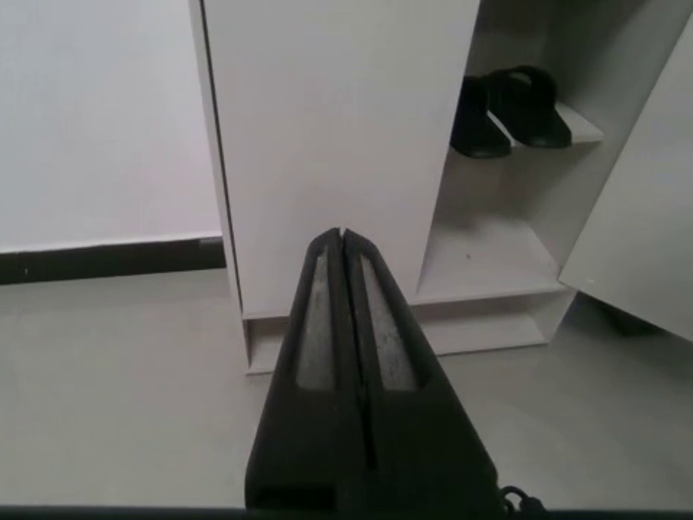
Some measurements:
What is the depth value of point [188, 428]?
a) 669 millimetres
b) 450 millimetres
a
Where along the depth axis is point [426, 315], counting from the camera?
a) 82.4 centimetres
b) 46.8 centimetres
a
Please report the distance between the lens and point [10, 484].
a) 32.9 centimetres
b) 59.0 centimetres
b
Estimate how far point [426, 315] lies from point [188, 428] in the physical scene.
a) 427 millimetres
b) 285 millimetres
a
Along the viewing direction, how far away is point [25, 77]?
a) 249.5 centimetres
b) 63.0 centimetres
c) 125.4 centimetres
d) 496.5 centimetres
b
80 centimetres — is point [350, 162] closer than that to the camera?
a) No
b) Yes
b
